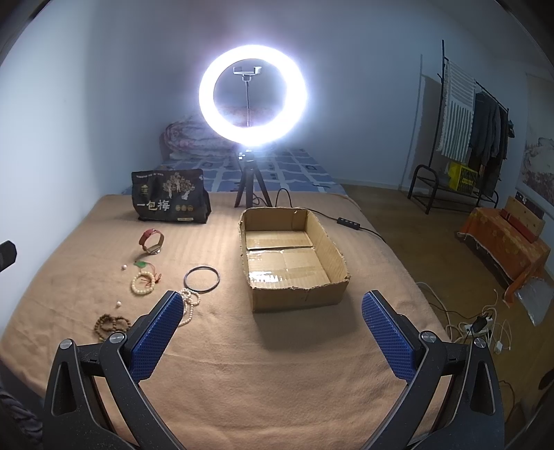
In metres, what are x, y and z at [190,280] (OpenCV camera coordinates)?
(-0.159, 0.098, 0.384)

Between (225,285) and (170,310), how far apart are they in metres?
0.304

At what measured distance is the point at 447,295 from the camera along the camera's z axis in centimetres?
75.0

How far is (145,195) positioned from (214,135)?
2.647 feet

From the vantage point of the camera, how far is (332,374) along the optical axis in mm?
245

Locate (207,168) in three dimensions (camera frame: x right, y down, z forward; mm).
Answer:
(-347, -329, 1060)

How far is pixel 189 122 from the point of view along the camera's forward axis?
1096 mm

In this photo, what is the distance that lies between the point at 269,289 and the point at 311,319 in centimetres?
10.0

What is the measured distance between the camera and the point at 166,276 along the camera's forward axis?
0.388m

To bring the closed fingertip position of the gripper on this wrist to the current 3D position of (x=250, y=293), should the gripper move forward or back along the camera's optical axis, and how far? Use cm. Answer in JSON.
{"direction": "forward", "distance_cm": 18.9}

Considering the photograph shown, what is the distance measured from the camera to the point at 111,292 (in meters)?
0.324

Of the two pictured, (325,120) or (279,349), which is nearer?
(279,349)

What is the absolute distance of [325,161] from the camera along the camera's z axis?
71.98 inches

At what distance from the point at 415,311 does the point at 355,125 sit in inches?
69.73

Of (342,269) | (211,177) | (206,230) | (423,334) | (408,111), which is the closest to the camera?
(423,334)

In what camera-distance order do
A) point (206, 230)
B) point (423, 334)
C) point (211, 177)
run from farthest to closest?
point (211, 177)
point (206, 230)
point (423, 334)

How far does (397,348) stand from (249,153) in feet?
1.775

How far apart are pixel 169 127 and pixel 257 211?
1002 mm

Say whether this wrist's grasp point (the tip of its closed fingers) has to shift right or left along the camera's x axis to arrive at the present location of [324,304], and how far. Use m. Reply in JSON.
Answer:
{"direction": "right", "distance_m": 0.088}

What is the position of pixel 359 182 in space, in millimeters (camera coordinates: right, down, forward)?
(862, -472, 1953)

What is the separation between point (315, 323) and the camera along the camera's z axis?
0.322 metres

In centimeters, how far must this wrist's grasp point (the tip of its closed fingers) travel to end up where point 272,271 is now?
29.3

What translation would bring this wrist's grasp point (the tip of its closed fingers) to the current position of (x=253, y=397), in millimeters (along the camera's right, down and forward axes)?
(-27, 181, 85)

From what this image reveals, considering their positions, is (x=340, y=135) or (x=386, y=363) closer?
(x=386, y=363)

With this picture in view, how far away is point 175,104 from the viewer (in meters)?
1.251

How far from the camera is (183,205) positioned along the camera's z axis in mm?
543

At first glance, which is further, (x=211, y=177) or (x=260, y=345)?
(x=211, y=177)
